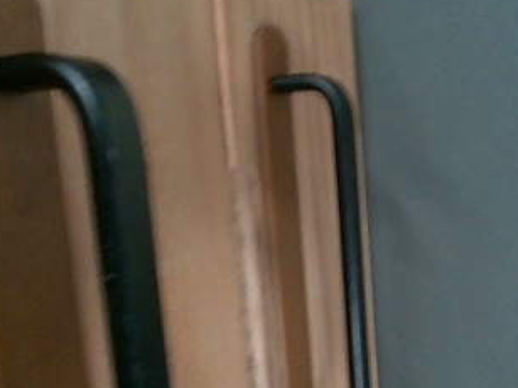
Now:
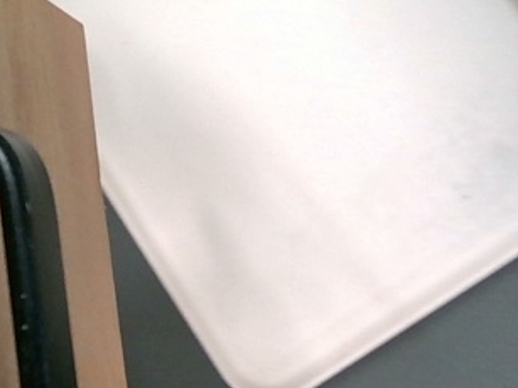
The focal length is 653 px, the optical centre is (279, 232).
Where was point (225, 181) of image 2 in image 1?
out of view
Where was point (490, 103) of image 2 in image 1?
out of view
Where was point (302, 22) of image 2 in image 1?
out of view
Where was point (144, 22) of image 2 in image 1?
out of view
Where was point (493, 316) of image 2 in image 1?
out of view
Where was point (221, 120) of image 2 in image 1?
out of view
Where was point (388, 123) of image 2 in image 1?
out of view
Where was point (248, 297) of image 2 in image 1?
out of view
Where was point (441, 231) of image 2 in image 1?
out of view
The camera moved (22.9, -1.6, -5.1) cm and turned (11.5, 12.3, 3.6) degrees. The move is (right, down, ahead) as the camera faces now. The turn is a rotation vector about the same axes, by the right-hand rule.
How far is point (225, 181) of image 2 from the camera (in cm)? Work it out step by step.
Match in image 1: out of view, so can't triangulate
Depth ~ 41.0 cm
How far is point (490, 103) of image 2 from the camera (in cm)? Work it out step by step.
Match in image 1: out of view, so can't triangulate
Depth ~ 37.6 cm
